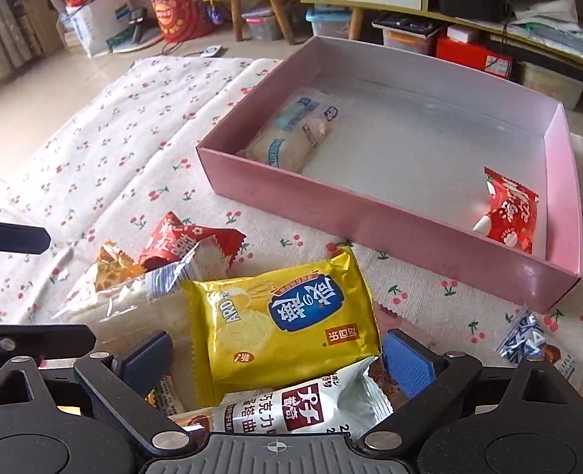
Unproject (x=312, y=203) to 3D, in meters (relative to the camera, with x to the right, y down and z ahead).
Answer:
(0.013, -0.020, 0.215)

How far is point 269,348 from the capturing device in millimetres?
147

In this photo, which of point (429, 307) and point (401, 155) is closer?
point (429, 307)

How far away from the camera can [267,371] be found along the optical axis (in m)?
0.143

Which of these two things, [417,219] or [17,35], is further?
[17,35]

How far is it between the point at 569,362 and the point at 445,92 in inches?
10.07

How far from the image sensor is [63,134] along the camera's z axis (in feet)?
1.198

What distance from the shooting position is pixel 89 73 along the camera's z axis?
135.8 cm

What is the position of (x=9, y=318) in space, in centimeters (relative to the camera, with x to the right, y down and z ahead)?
(-22.3, 6.3, 21.8)

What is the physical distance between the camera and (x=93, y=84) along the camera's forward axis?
4.148 ft

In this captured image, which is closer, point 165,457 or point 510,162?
point 165,457

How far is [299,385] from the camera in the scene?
0.450 ft

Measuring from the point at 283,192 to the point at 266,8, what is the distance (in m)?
1.135

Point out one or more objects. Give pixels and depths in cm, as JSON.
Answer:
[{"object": "blue oval label", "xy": [282, 325], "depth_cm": 15.2}]

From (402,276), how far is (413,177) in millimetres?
87

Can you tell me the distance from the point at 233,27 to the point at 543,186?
1.243 meters

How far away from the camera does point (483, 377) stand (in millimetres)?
77

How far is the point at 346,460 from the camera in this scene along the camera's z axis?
51 mm
